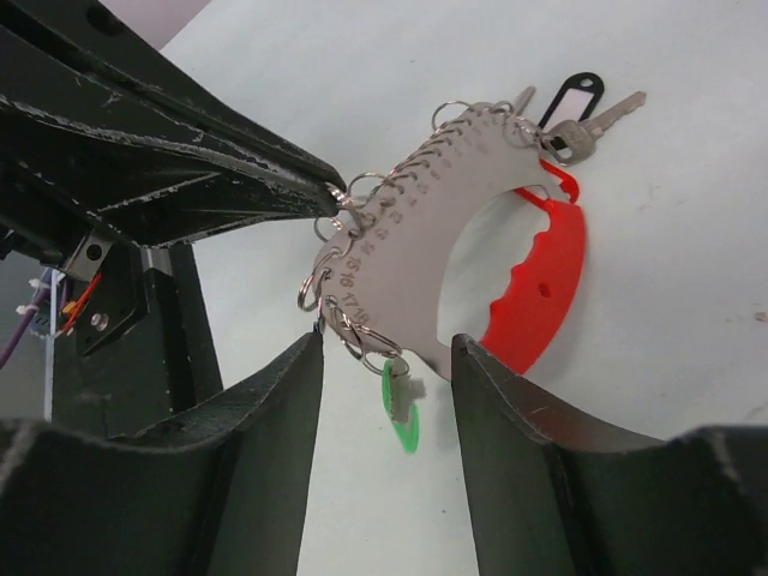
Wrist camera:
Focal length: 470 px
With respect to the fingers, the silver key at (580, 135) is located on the right.
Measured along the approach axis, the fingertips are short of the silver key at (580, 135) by 13.1cm.
